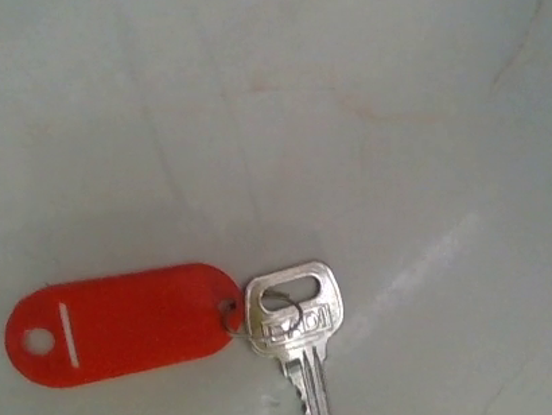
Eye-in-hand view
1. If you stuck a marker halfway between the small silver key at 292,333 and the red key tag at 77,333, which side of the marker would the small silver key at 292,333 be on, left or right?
right
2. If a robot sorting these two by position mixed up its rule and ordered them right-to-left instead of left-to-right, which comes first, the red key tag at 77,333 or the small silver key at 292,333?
the small silver key
